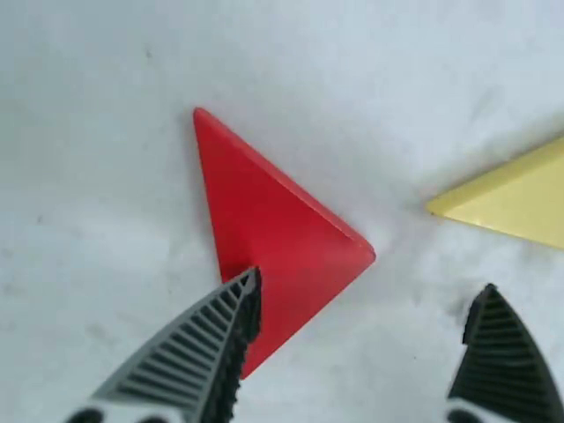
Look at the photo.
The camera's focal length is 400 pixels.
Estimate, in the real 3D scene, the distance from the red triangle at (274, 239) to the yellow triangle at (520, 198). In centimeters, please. ~7.2 cm
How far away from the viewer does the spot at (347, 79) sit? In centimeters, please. ~10.8 cm
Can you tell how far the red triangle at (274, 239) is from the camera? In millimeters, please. ~120 mm
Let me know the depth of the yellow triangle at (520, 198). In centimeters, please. ~11.5 cm
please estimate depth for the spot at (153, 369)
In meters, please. ~0.084 m
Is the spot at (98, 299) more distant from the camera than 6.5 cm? yep
